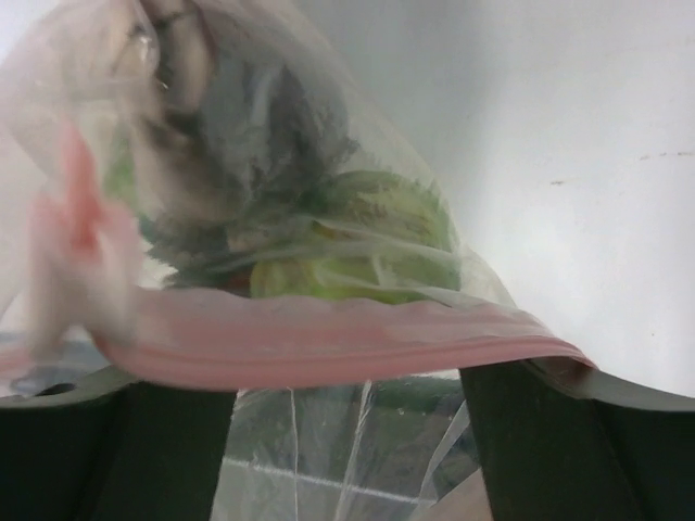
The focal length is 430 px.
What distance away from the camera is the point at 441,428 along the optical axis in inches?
15.07

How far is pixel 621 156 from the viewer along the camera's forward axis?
244mm

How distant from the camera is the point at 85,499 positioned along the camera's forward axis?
0.065 m

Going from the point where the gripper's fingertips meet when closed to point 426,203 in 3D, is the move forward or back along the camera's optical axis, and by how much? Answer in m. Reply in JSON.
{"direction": "forward", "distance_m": 0.137}

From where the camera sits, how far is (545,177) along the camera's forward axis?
0.262 m

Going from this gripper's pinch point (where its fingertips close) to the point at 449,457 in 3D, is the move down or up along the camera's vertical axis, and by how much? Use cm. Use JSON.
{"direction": "down", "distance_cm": 16.2}

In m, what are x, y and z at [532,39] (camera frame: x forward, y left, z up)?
(0.233, -0.100, 0.124)

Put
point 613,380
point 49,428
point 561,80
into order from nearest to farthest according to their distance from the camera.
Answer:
point 49,428
point 613,380
point 561,80

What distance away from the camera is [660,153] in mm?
236

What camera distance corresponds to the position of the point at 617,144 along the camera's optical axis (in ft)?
0.792

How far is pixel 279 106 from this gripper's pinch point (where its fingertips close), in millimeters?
171

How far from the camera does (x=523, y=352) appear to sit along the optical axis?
0.098m

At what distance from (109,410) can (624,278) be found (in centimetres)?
29.9

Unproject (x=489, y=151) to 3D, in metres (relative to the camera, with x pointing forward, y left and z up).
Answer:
(0.267, -0.086, 0.071)

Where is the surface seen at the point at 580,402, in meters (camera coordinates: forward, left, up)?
(0.069, -0.037, -0.023)

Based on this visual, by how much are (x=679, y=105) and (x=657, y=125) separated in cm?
1.2

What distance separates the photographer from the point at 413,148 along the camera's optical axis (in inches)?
11.08

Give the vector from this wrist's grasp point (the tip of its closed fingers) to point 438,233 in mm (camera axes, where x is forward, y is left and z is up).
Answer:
(139, -59, 37)

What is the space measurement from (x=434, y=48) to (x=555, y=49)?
67mm

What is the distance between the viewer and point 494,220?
28.5cm

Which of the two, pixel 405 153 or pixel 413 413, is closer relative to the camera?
pixel 405 153

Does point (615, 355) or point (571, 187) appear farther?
point (615, 355)

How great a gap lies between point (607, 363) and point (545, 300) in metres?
0.067

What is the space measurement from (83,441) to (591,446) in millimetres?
76

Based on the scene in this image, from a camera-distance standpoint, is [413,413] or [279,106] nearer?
[279,106]

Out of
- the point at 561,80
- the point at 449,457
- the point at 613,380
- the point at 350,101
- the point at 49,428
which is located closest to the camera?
the point at 49,428

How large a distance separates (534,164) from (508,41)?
7.2 centimetres
